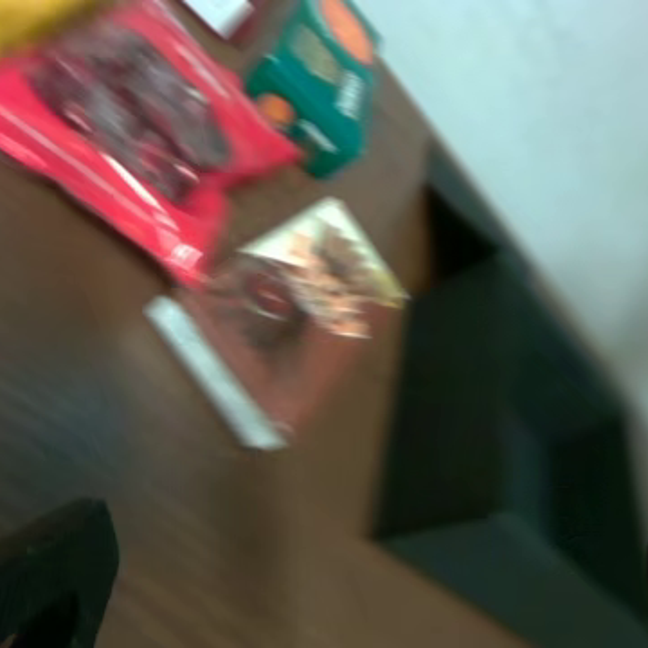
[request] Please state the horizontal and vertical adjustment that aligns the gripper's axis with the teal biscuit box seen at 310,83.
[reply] 39 millimeters left, 48 millimeters up
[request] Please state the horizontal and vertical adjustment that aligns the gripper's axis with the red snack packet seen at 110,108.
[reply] 107 millimeters left, 47 millimeters up
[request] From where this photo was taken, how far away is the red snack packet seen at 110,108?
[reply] 234 millimeters
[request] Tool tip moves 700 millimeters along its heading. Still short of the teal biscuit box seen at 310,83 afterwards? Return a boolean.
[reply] false
